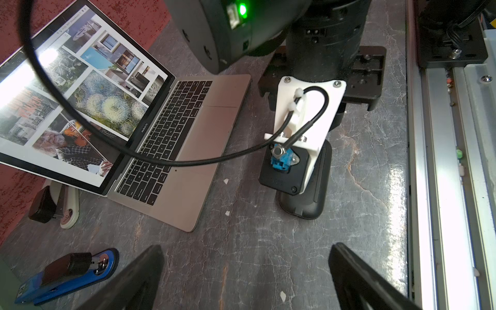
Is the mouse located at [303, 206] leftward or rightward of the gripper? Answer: right
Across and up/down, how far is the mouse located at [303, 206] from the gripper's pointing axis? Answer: right 2.6 in; down 2.2 in
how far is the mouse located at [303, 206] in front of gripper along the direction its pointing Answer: around 3.7 in
